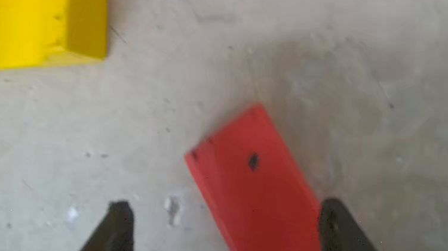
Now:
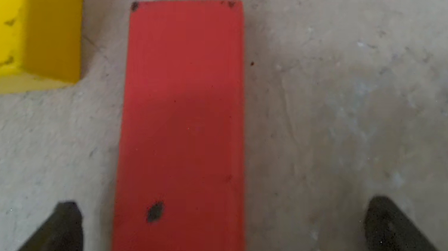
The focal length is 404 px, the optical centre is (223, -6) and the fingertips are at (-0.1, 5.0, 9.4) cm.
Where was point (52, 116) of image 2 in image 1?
[86, 83]
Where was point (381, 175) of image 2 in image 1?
[321, 131]
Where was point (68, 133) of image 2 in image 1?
[98, 96]
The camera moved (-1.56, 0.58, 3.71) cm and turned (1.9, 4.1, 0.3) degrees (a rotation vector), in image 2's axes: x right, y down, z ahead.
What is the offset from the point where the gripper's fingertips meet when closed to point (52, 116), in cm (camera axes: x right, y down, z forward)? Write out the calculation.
Same point in image 1: (86, 83)
Lens distortion: small
Corrected for the turn = (86, 83) rotated by (-1.9, -4.1, -0.3) degrees = (52, 101)
Disparity in y = 101 - 116 = -15 px
Pixels from centre = 101 - (-6) = 107 px
Depth = (focal length · move down - pixels from centre · move ahead) / disparity = (404 · 0.58 - 107 · 3.71) / (-15) = (234.32 - 396.97) / (-15) = -162.65 / (-15) = 10.8 cm
Right of the camera ≈ -4.6 cm
Down from the camera ≈ 3.1 cm
Offset = (right, down, depth) - fingertips = (-4.6, 3.1, 10.8) - (-0.1, 5.0, 9.4) = (-4.5, -1.9, 1.4) cm
Between the fingers? no
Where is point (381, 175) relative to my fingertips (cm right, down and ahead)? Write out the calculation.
Same point in image 1: (321, 131)
Lens distortion: small
Corrected for the turn = (321, 131) rotated by (-1.9, -4.1, -0.3) degrees = (293, 144)
Disparity in x = 293 - 381 = -88 px
Pixels from centre = 293 - 223 = 70 px
Depth = (focal length · move right - pixels from centre · move ahead) / disparity = (404 · (-1.56) - 70 · 3.71) / (-88) = (-630.24 - 259.7) / (-88) = -889.94 / (-88) = 10.1 cm
Right of the camera ≈ 4.0 cm
Down from the camera ≈ 4.2 cm
Offset = (right, down, depth) - fingertips = (4.0, 4.2, 10.1) - (-0.1, 5.0, 9.4) = (4.1, -0.8, 0.7) cm
Between the fingers? maybe
